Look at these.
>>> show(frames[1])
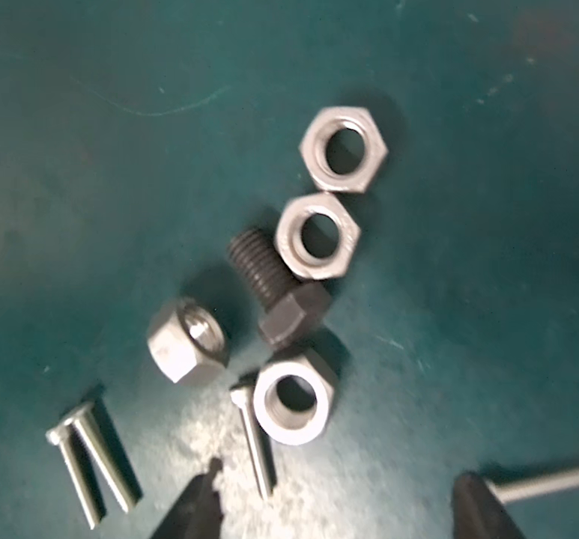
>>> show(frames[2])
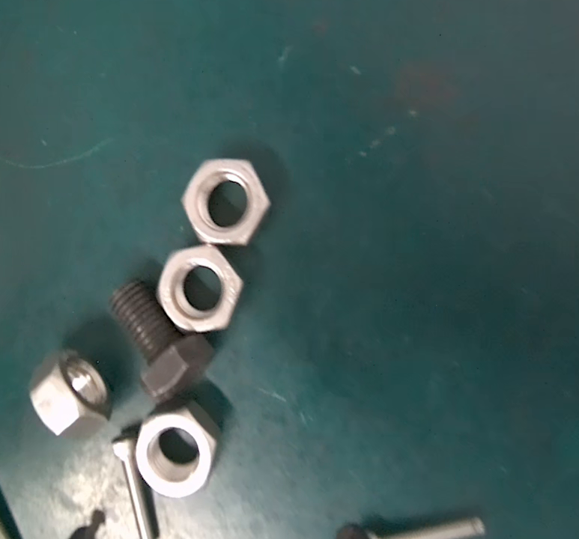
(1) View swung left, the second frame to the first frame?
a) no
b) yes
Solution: b) yes
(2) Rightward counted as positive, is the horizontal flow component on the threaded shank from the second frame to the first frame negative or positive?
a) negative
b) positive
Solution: b) positive
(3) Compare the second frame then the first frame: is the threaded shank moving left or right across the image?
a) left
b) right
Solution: b) right
